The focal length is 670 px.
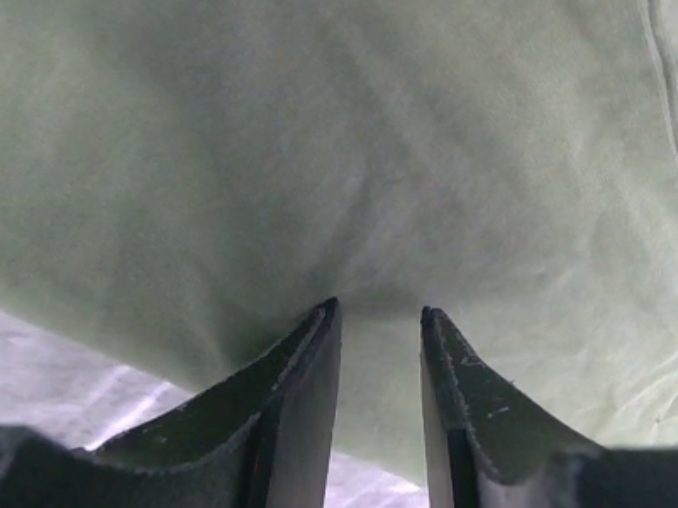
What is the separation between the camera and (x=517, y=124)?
0.444 feet

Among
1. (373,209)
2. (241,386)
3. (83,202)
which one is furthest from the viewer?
(373,209)

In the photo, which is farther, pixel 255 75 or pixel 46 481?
pixel 255 75

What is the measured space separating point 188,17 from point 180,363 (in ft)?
0.254

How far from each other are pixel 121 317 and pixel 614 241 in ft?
0.399

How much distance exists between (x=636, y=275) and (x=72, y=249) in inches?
5.66

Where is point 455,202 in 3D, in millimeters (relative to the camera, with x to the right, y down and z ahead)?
(26, -11, 145)

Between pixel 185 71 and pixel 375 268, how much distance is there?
0.062 metres

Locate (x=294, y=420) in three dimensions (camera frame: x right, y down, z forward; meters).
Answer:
(-0.006, 0.024, 0.097)

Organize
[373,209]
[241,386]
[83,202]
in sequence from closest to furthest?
[241,386]
[83,202]
[373,209]

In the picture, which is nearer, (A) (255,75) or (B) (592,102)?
(A) (255,75)

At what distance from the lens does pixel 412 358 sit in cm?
17.2

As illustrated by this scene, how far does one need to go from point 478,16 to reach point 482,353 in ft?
0.318

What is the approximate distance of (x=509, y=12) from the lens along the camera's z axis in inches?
4.60

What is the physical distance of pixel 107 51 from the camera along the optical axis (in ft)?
0.339

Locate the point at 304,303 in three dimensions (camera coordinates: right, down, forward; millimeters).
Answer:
(-7, 11, 151)

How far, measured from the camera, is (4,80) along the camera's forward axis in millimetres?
100

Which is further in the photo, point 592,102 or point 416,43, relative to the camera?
point 592,102

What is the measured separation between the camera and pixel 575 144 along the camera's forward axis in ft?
0.472

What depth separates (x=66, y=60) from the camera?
102 mm

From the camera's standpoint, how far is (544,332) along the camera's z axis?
18.4 cm

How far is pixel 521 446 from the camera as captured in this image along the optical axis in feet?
0.239

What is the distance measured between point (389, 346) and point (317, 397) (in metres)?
0.047
